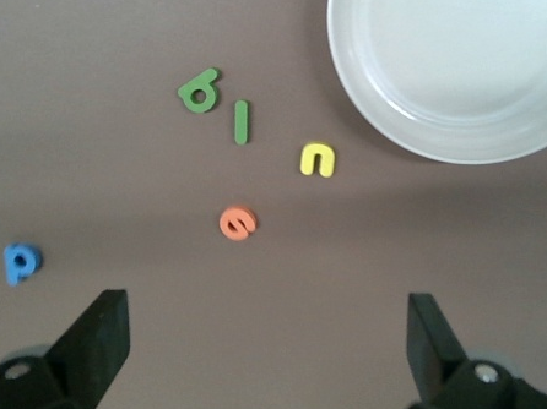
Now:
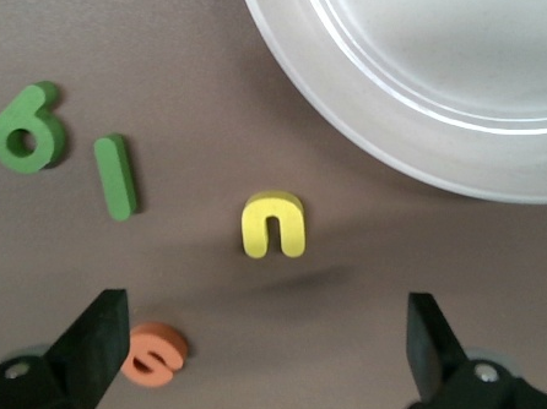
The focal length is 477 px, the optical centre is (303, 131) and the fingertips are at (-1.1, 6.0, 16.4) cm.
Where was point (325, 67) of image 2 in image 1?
[360, 84]
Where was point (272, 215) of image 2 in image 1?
[318, 153]
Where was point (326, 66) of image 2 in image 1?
[360, 83]
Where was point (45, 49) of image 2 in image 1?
[218, 51]
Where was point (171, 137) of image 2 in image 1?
[273, 105]
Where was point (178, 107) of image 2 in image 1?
[280, 90]
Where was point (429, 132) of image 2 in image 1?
[405, 123]
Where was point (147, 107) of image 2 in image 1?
[264, 88]
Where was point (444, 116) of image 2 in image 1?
[413, 117]
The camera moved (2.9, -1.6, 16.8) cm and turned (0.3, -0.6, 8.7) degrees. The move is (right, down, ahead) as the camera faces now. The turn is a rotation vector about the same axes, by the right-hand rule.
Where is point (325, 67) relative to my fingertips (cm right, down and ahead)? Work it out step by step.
In image 1: (360, 84)
Lens distortion: small
Corrected for the turn = (360, 84) rotated by (-0.3, 0.6, -8.7) degrees = (357, 78)
Shift in x = 357 − 325 = 32 px
Pixels from centre = 357 − 303 = 54 px
Depth = (focal length × move right − pixels from centre × move ahead) ÷ shift = (477 × 2.9 − 54 × 16.8) ÷ 32 = (1383.3 − 907.2) ÷ 32 = 476.1 ÷ 32 = 14.9 cm
Right of the camera = (x − centre x) × depth ÷ focal length = (325 − 303) × 14.9 ÷ 477 = 0.7 cm
Down from the camera = (y − centre y) × depth ÷ focal length = (67 − 131) × 14.9 ÷ 477 = -2.0 cm
Offset = (right, down, depth) − fingertips = (0.7, -2.0, 14.9) − (-1.1, 6.0, 16.4) = (1.8, -8.0, -1.5) cm
Is that point where the fingertips would close? no
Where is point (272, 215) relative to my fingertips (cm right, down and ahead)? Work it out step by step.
In image 1: (318, 153)
Lens distortion: small
Corrected for the turn = (318, 153) rotated by (-0.3, 0.6, -8.7) degrees = (326, 153)
Shift in y = 153 − 215 = -62 px
Pixels from centre = 153 − 131 = 22 px
Depth = (focal length × move down − pixels from centre × move ahead) ÷ shift = (477 × (-1.6) − 22 × 16.8) ÷ (-62) = (-763.2 − 369.6) ÷ (-62) = -1132.8 ÷ (-62) = 18.3 cm
Right of the camera = (x − centre x) × depth ÷ focal length = (272 − 303) × 18.3 ÷ 477 = -1.2 cm
Down from the camera = (y − centre y) × depth ÷ focal length = (215 − 131) × 18.3 ÷ 477 = 3.2 cm
Offset = (right, down, depth) − fingertips = (-1.2, 3.2, 18.3) − (-1.1, 6.0, 16.4) = (-0.1, -2.8, 1.9) cm
Is that point where the fingertips would close? no
